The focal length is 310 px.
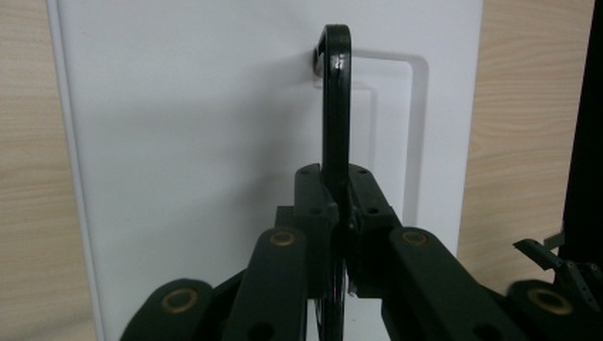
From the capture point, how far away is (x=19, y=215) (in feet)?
0.721

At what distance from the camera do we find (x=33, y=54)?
20.8 cm

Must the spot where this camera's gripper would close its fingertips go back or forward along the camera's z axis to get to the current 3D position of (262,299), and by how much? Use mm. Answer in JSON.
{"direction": "back", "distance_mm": 59}

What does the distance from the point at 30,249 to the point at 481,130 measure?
1.502 ft

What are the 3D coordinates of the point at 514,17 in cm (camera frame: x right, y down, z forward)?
(25.0, -18.1, 36.1)

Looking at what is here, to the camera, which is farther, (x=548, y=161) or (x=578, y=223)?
(x=578, y=223)

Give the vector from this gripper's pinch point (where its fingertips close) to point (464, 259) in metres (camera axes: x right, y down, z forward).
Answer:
(0.206, 0.110, 0.293)

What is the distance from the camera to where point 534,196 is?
1.438 ft

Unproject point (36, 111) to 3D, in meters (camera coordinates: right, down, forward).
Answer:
(-0.185, -0.041, 0.213)

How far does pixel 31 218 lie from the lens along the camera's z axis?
0.223m

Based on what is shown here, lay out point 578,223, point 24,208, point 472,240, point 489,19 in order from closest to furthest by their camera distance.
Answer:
point 24,208, point 489,19, point 472,240, point 578,223

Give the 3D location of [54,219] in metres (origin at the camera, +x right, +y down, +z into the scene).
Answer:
(-0.184, 0.036, 0.228)

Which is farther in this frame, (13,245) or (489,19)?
(489,19)

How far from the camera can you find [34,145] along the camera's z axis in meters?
0.216

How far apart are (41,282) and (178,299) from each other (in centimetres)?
25.4

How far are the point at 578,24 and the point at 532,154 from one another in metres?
0.177

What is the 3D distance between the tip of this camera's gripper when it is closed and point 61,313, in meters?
0.258

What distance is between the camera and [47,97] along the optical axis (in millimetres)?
214

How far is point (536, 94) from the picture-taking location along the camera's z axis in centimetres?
40.0

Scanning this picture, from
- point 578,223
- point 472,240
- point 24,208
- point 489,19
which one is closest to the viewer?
point 24,208

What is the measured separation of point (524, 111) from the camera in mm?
397

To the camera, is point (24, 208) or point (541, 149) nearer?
point (24, 208)

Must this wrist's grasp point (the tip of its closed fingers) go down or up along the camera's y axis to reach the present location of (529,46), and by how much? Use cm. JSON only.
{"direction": "up", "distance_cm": 16.2}

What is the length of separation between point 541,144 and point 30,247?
0.574 metres

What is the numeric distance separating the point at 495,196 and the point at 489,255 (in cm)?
8.4

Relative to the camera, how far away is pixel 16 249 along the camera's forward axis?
223 millimetres

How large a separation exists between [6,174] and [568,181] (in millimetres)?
662
